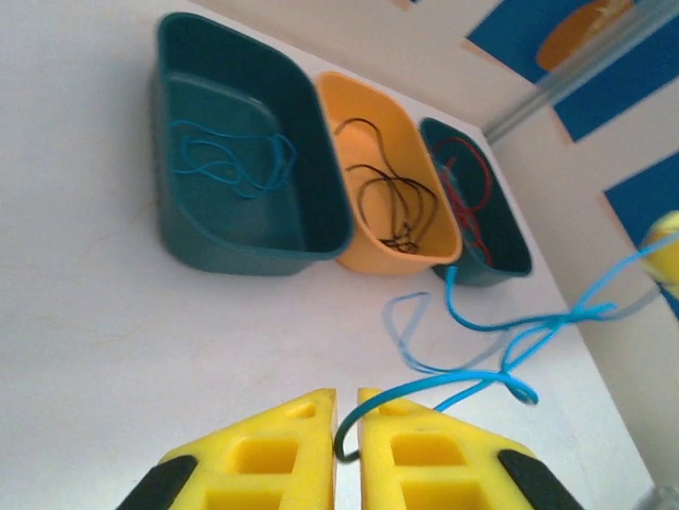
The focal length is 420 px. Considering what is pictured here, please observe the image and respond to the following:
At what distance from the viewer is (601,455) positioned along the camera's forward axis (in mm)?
578

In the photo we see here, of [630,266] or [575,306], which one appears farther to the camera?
[575,306]

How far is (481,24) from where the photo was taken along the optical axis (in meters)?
0.656

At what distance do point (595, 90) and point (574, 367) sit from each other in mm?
519

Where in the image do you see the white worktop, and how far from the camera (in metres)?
(159,340), 0.290 metres

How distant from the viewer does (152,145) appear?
14.15 inches

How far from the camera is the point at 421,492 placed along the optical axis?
0.059 m

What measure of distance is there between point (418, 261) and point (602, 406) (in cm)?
45.9

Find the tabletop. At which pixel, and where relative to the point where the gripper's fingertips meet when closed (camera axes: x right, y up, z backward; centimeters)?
[106, 351], offset (-15.2, -2.7, -17.3)

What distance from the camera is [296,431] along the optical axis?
7.1cm

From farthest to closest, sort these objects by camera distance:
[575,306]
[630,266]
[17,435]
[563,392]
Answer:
[575,306] > [630,266] > [563,392] > [17,435]

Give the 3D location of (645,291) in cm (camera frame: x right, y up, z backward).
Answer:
(52.6, -6.4, -71.1)

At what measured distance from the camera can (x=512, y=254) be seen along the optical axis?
0.595 m

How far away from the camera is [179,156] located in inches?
14.52

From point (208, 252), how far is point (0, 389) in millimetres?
138

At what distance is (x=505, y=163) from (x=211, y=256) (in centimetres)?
78.8

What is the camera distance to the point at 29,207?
277 mm

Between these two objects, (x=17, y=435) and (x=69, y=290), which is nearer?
(x=17, y=435)

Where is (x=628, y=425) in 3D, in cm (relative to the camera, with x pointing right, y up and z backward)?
(50.3, -29.8, -71.9)
